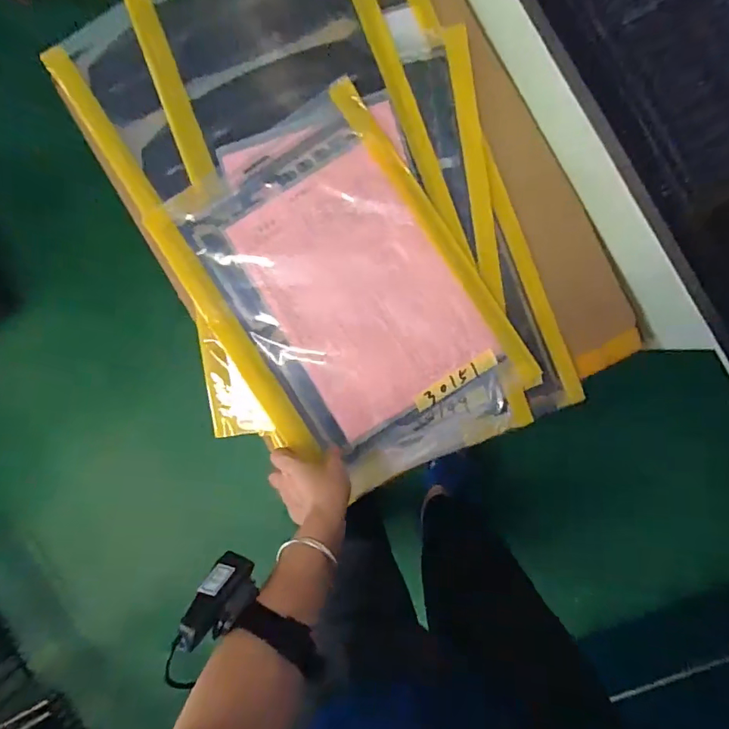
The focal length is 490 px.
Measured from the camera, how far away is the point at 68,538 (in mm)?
1306

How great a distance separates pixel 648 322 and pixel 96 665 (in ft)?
4.875

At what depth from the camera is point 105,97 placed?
60.0 cm

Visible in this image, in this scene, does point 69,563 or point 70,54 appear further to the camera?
point 69,563

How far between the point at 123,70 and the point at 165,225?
211mm

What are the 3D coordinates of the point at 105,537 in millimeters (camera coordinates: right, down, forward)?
(-713, 476, 1338)

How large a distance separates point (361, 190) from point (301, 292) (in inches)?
5.54

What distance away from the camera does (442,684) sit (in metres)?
0.759

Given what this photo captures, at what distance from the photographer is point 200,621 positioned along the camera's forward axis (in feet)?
1.148

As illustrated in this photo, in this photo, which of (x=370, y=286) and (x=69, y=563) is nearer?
(x=370, y=286)

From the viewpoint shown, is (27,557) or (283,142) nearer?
(283,142)

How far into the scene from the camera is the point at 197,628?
34.8 centimetres

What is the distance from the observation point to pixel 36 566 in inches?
50.08

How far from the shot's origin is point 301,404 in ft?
1.916

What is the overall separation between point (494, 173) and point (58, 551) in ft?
4.625

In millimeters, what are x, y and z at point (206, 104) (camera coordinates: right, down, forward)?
(-193, -316, 590)

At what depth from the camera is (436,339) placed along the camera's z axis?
0.577m

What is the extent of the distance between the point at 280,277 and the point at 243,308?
58mm

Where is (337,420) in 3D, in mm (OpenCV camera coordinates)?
(-32, 68, 584)

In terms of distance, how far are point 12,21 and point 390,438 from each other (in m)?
1.313

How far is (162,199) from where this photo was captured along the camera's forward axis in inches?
23.42
